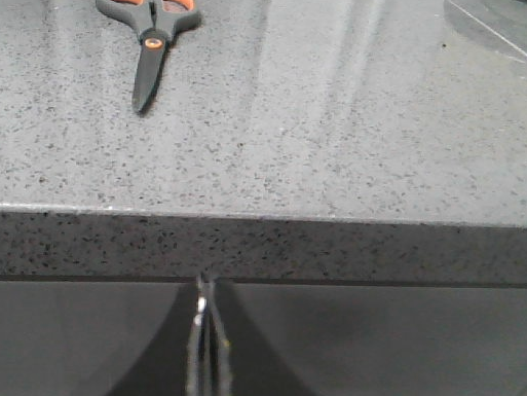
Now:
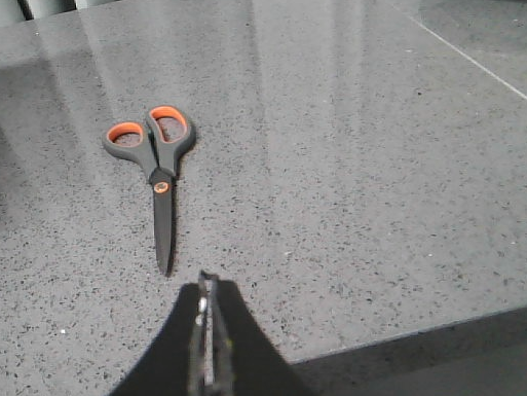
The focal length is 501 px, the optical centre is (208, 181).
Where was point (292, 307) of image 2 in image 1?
[279, 171]
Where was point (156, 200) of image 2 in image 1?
[144, 53]
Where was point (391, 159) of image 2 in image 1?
[409, 84]
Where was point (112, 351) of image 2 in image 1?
[56, 161]
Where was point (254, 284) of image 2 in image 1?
[240, 144]
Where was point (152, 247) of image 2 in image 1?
[129, 91]
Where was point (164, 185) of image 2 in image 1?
[158, 42]
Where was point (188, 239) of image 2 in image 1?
[172, 94]
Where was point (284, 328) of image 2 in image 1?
[267, 186]
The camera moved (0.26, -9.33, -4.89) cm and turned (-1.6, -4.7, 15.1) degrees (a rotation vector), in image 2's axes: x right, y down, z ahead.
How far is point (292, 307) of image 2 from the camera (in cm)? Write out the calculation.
Match in image 1: (279, 171)
Lens distortion: small
Corrected for the turn = (279, 171) rotated by (1.6, 4.7, -15.1) degrees = (314, 133)
Parallax in y = 133 - 307 = -174 px
Pixels from centre = 133 - 181 = -48 px
Depth = (focal length * move down - pixels from centre * move ahead) / parallax = (501 * (-9.33) - (-48) * (-4.89)) / (-174) = (-4674.33 - 234.72) / (-174) = -4909.05 / (-174) = 28.2 cm
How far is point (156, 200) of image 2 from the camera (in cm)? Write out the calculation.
Match in image 1: (144, 53)
Lens distortion: small
Corrected for the turn = (144, 53) rotated by (1.6, 4.7, -15.1) degrees = (152, 55)
Parallax in y = 55 - 200 = -145 px
Pixels from centre = 55 - 181 = -126 px
Depth = (focal length * move down - pixels from centre * move ahead) / parallax = (501 * (-9.33) - (-126) * (-4.89)) / (-145) = (-4674.33 - 616.14) / (-145) = -5290.47 / (-145) = 36.5 cm
